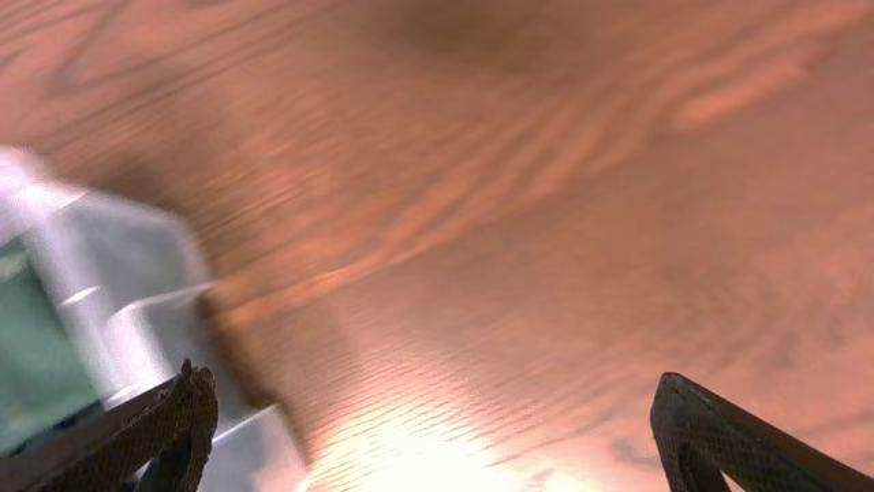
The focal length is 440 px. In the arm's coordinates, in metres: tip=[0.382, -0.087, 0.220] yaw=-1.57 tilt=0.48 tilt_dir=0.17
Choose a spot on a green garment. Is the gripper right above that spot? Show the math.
Green garment: pixel (47, 390)
Going straight down, the gripper lands at: (462, 307)
Gap right in the picture ≈ -0.311 m
Gap up in the picture ≈ -0.064 m
Picture right, in the arm's axes = (cos(yaw), sin(yaw)) = (cos(-1.57), sin(-1.57)) = (0.001, -1.000)
Picture up, in the arm's axes = (-sin(yaw), cos(yaw)) = (1.000, 0.001)
Move = gap right × picture right + gap up × picture up = -0.311 × (0.001, -1.000) + (-0.064) × (1.000, 0.001) = (-0.064, 0.311) m
Goal = tip + move = (0.382, -0.087) + (-0.064, 0.311) = (0.318, 0.224) m
Length of the move = √((-0.064)² + 0.311²) = 0.318 m
Lined up (within 0.02 m)? 0.318 ≥ 0.02, so no
